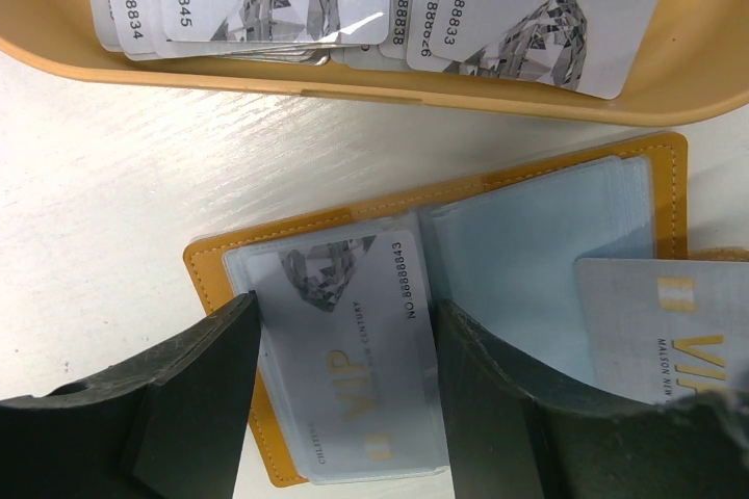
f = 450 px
tcp to the card holder @ [662, 148] along the approach axis, how far
Use m. Reply in plain English.
Answer: In the pointing direction, the distance still to close between the jaws and the card holder @ [662, 148] is 0.029 meters.
Give the straight-line distance between the pale VIP card @ [690, 326] and the tool tip. Use m. Reply in plain English.
Answer: Distance from the fingertips to the pale VIP card @ [690, 326]: 0.103 meters.
Sideways, where's the card holder @ [662, 148] compared to the fingertips (m)? Reply in plain English.
Answer: Seen from the wrist camera, the card holder @ [662, 148] is offset from the fingertips by 0.094 meters to the right.
